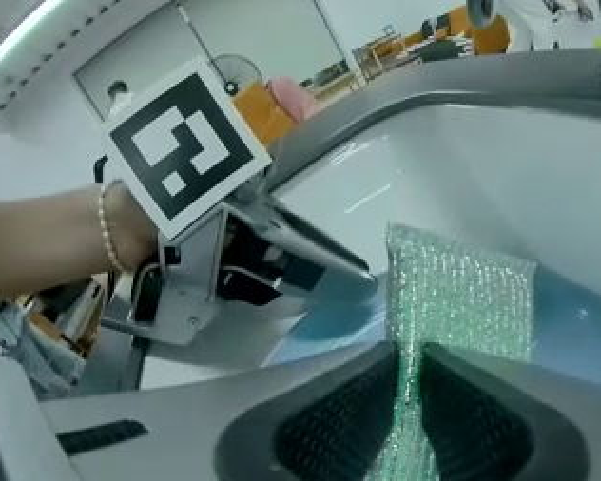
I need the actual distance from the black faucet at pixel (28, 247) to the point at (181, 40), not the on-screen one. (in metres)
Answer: I can't spot any black faucet.
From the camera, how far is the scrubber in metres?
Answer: 0.112m
